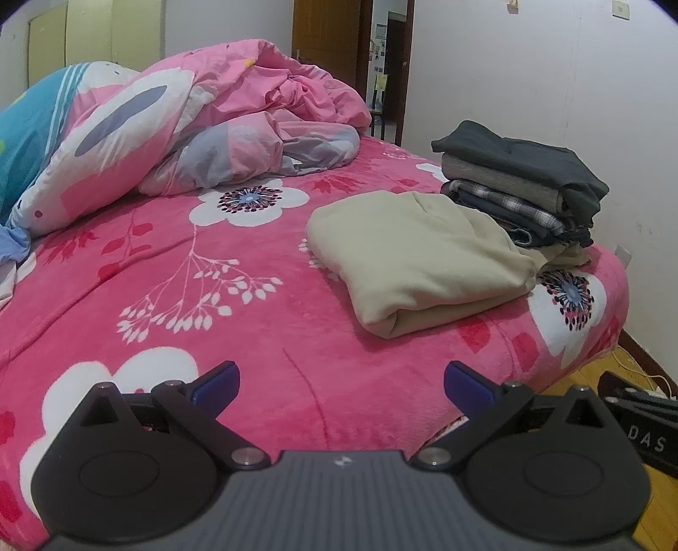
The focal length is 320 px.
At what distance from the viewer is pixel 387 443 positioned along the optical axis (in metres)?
0.234

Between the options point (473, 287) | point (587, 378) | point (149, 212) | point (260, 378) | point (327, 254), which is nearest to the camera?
point (260, 378)

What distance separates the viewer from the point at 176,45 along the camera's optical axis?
152.5 centimetres

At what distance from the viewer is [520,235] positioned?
412mm

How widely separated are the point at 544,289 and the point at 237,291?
41.7 centimetres

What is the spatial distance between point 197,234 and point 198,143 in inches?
9.87

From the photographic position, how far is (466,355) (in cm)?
29.5

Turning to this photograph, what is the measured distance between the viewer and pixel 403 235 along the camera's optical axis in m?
0.359

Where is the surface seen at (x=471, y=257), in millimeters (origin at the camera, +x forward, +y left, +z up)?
(337, -147, 38)

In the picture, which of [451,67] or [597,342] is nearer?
[597,342]

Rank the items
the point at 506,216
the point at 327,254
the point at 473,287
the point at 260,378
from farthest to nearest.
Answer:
the point at 506,216, the point at 327,254, the point at 473,287, the point at 260,378

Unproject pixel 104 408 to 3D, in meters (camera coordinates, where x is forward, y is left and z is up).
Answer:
(0.075, 0.076, -0.037)

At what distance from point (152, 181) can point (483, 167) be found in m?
0.649

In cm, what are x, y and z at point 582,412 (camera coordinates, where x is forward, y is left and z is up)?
(7.5, -7.8, -3.9)

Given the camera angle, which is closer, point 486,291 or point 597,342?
point 486,291

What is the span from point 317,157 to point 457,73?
4.384 feet

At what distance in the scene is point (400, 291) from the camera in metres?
0.288

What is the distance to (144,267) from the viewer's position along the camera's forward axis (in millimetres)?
409

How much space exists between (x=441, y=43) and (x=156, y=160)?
1.778m

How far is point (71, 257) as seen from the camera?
42.5cm

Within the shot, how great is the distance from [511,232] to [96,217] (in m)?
0.808

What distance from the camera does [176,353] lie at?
0.285 metres

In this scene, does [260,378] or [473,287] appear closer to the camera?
[260,378]
